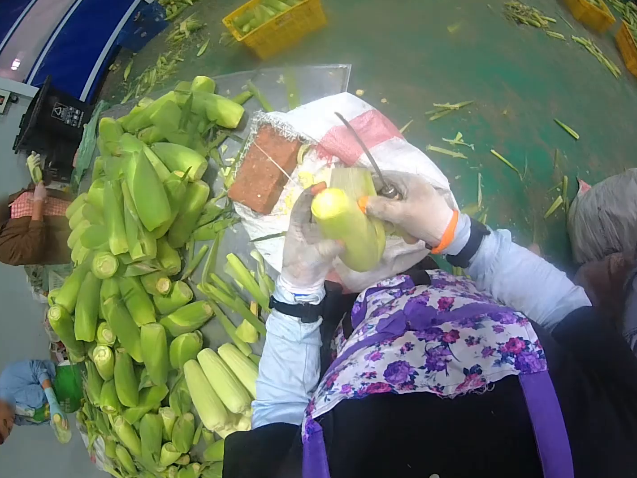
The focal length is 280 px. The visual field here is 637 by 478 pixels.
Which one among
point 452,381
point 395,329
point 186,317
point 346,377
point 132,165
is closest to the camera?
point 452,381

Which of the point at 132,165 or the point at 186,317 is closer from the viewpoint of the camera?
the point at 132,165

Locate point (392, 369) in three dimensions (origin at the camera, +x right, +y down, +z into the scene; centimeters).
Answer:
(6.5, 11.4, 21.7)

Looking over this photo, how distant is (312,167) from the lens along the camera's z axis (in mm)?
615

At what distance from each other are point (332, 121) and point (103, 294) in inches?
31.20

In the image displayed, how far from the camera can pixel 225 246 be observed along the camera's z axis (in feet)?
2.262

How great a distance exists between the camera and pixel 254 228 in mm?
625

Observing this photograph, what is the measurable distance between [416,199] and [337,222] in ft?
0.324

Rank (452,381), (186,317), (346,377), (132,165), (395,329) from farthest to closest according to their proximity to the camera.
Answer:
(186,317) > (132,165) > (395,329) > (346,377) > (452,381)

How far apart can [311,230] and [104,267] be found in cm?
57.7

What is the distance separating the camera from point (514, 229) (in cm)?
123.3

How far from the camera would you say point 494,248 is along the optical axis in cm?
29.5

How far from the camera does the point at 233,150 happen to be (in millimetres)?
704

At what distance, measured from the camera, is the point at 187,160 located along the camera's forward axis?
24.39 inches

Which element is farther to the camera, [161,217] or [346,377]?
[161,217]

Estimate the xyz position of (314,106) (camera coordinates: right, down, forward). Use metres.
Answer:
(-0.011, -0.329, 0.628)

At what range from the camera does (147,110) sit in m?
0.659

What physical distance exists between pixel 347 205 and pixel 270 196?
0.348 meters

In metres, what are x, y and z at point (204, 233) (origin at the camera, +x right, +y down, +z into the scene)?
(-0.300, -0.019, 0.681)

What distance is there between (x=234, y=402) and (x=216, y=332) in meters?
0.205

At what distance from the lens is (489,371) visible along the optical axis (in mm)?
168

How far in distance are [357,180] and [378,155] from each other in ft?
1.230

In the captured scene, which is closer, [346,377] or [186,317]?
[346,377]
